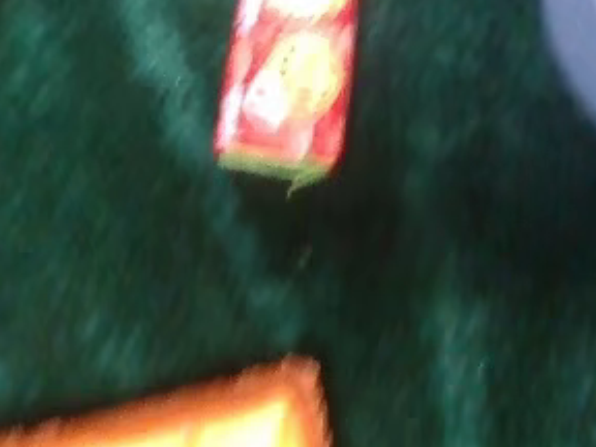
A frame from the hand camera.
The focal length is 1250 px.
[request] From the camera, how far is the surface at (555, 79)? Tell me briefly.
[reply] The surface at (555, 79) sits about 32.8 cm away.
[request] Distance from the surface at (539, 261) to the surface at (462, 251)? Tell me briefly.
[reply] Somewhere around 2.0 cm.
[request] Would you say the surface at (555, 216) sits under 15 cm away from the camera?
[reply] no
